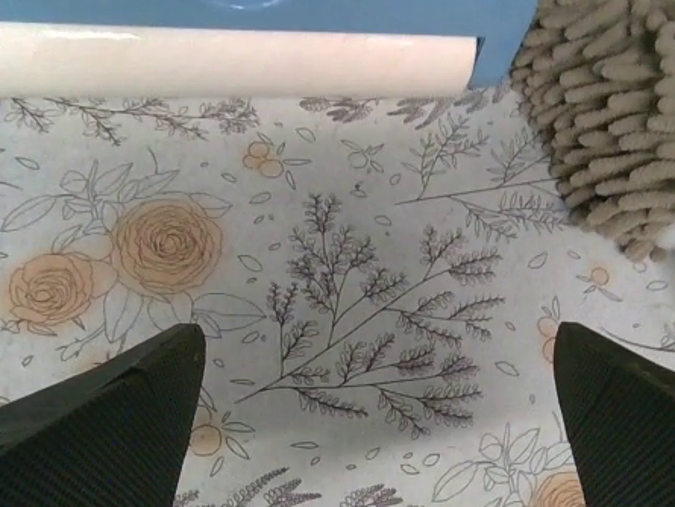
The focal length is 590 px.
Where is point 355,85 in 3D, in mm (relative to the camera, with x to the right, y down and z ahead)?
(8, -68, 240)

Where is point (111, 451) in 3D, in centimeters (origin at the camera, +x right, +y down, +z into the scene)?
(-3.8, 3.3, 10.1)

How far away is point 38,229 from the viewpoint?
21.4cm

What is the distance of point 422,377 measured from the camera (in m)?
0.220

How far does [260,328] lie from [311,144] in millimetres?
82

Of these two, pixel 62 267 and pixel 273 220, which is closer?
pixel 62 267

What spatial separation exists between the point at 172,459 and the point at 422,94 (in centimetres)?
18.3

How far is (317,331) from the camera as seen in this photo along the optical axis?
219mm

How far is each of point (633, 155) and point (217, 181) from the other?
16.5 centimetres

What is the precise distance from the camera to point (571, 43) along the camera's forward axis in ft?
0.806

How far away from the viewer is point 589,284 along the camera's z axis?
250mm

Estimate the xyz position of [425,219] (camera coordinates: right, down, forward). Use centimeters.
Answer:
(3.7, -1.4, 24.6)

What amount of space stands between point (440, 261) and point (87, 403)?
0.167 m

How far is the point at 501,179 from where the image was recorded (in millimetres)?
262

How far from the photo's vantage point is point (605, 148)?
0.784ft

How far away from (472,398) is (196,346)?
0.118m

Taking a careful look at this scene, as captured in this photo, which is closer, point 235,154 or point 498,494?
point 498,494

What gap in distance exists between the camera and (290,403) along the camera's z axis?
20.6 centimetres

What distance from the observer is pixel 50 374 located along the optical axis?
19.5 centimetres

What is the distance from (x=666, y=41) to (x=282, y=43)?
145 millimetres
